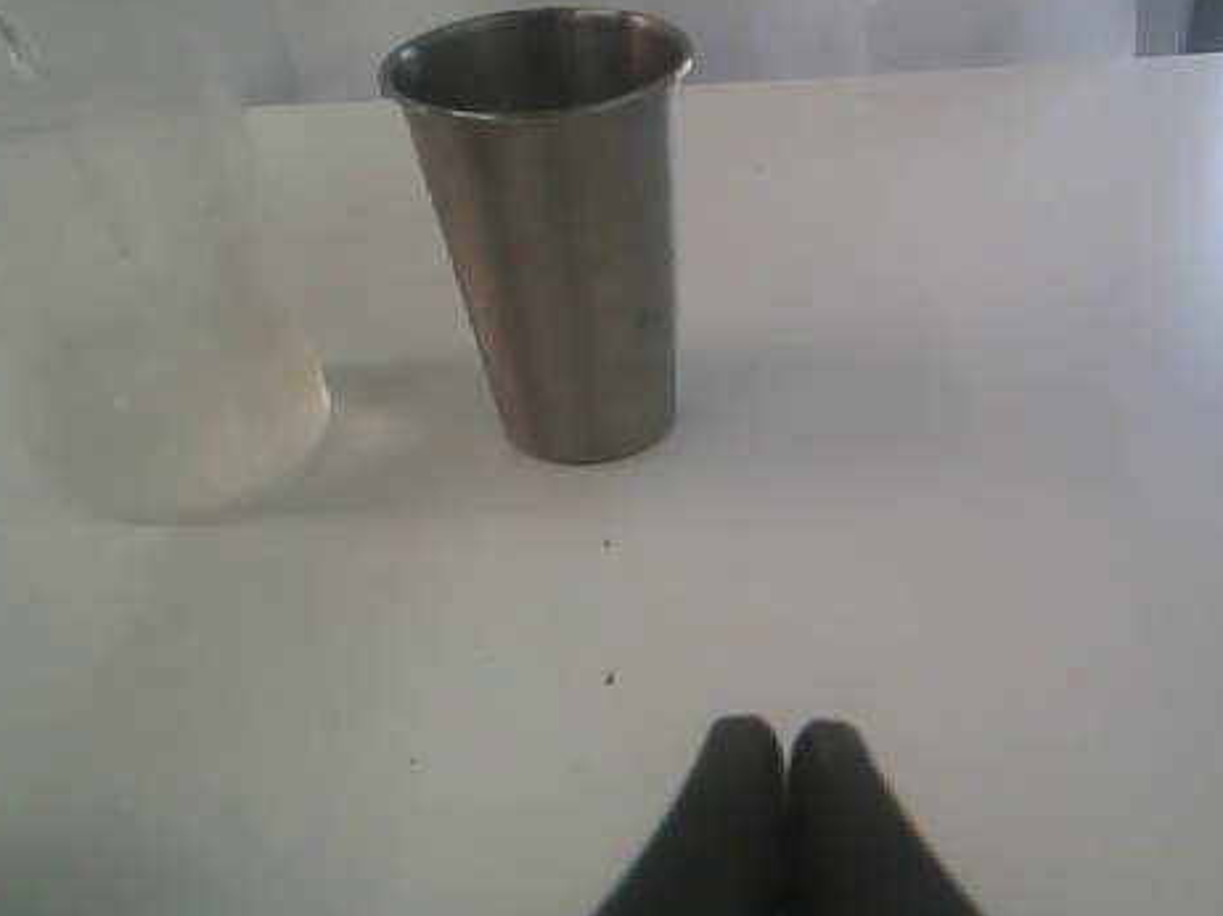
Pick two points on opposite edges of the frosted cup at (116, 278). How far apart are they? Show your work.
Real size ≈ 15.4 cm
Edges: (35, 4), (187, 514)
Size in the image = √((187 - 35)² + (514 - 4)²) = 532 px
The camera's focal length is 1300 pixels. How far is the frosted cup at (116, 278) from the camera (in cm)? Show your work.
Distance from the camera = focal length · real size / size in the image = 1300 · 15.4 / 532 = 37.6 cm
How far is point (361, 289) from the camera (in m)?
0.545
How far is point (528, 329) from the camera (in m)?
0.394
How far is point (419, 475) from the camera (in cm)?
43.2
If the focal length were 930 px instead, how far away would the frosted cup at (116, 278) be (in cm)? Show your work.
Distance from the camera = focal length · real size / size in the image = 930 · 15.4 / 532 = 26.9 cm
